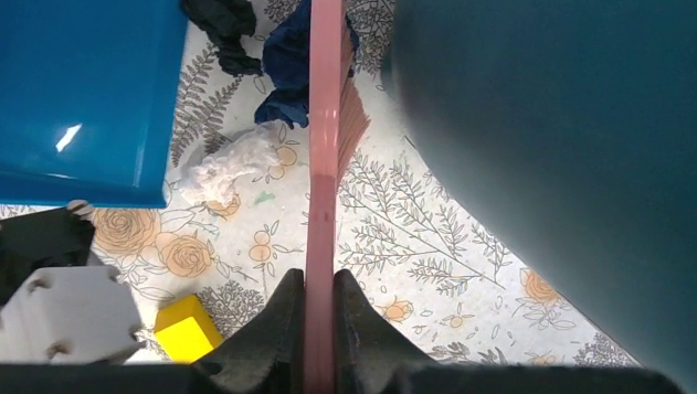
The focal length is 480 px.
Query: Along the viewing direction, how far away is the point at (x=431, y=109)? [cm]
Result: Around 19.7 cm.
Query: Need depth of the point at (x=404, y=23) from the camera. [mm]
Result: Maybe 220 mm.
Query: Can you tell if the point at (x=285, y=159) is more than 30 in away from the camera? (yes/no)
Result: no
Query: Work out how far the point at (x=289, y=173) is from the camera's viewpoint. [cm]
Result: The point at (x=289, y=173) sits about 27.4 cm away.
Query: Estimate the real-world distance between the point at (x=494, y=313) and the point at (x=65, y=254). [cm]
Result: Looks like 30.9 cm.
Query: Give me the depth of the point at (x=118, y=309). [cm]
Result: Maybe 9.0 cm.
